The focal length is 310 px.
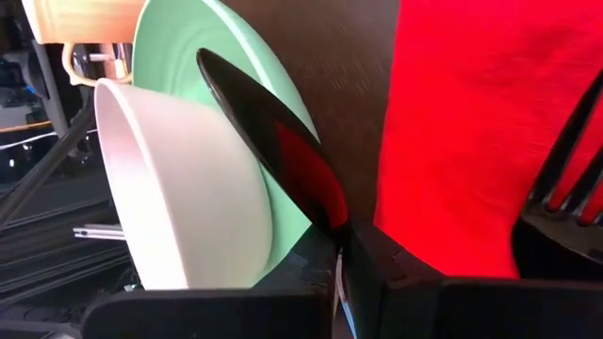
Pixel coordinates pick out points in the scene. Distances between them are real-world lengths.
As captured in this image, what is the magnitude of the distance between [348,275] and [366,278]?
0.018 meters

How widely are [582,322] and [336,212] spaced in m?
0.062

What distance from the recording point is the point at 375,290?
0.211 feet

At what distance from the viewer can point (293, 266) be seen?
0.066 m

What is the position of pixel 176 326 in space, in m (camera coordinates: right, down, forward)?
(-0.015, 0.018, 0.036)

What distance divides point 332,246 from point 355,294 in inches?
0.63

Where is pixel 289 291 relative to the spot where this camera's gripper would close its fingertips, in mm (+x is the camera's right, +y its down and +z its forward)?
(-13, -5, -74)

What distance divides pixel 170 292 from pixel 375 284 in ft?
0.141

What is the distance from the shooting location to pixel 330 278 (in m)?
0.061

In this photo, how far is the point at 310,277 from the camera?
61 millimetres

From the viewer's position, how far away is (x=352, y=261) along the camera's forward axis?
81 millimetres

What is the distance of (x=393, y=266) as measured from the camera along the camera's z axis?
6.5 cm

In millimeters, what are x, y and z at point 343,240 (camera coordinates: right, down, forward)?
(10, 20, 88)

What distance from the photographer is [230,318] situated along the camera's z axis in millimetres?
36

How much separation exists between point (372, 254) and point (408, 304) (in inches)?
0.86

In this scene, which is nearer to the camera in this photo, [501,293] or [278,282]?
[501,293]

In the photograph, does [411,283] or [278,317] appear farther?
[411,283]

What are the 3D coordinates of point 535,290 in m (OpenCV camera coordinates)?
(0.026, 0.014, 0.035)

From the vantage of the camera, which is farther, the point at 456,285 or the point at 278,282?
the point at 278,282

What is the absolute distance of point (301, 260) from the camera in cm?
6.8

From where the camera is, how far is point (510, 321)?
36 mm

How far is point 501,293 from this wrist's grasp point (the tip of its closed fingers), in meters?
0.076

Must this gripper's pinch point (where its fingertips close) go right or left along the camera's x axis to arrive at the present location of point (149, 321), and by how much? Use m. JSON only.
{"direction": "left", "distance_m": 0.029}

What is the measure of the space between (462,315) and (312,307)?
0.70 inches
